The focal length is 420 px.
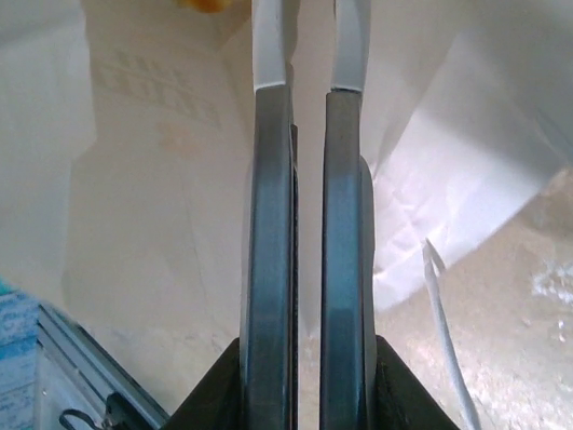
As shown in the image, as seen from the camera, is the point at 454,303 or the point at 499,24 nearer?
the point at 499,24

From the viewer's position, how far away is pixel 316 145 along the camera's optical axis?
26.9 centimetres

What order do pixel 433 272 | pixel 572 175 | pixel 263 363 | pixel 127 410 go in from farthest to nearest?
pixel 127 410
pixel 433 272
pixel 572 175
pixel 263 363

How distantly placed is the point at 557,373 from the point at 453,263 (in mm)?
68

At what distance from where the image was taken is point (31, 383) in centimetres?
64.8

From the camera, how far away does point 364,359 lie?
0.231 feet

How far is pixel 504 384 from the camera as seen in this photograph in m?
0.207

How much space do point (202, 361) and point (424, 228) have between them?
0.239 metres

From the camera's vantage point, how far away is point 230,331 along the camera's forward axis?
34.2 cm

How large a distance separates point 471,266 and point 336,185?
163 mm

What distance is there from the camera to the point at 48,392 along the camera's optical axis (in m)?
0.621

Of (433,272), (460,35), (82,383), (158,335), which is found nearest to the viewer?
(460,35)

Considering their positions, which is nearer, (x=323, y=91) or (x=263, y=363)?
(x=263, y=363)

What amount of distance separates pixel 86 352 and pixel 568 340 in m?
0.514

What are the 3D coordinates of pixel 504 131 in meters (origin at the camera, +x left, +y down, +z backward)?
(-0.105, -0.040, -0.198)

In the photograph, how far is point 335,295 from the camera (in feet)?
0.241

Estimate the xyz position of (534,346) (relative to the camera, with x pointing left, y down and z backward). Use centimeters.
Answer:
(-11.9, 6.3, -19.7)

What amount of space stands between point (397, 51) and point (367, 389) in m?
0.203

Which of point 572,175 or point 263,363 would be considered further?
point 572,175

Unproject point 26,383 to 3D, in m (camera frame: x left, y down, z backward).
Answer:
(0.388, 0.251, -0.641)

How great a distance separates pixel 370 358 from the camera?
0.073 m

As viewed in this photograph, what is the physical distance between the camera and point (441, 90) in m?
0.215

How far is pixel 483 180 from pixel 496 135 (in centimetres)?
2.3
